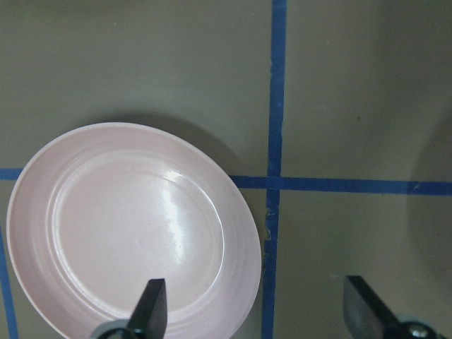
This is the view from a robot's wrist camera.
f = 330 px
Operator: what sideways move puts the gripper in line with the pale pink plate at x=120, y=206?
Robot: For the pale pink plate at x=120, y=206: 10.0 cm left.
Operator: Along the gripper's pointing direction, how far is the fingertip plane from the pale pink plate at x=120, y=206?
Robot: The pale pink plate at x=120, y=206: 10.5 cm.
